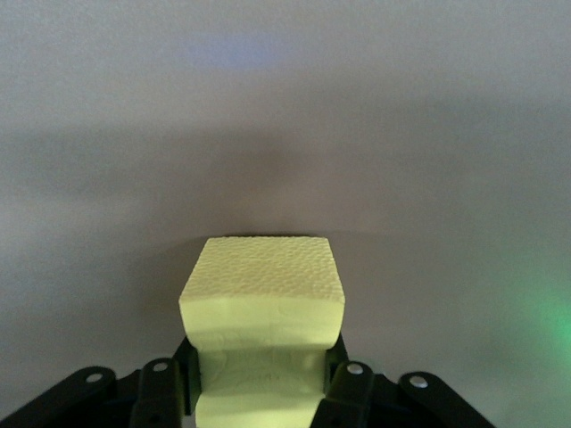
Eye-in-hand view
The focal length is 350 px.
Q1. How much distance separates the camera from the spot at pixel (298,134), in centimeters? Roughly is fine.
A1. 16cm

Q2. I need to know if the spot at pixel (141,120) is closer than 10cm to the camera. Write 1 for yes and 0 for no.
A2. 0

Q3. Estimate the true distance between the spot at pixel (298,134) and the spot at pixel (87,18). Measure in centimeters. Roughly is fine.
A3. 10cm

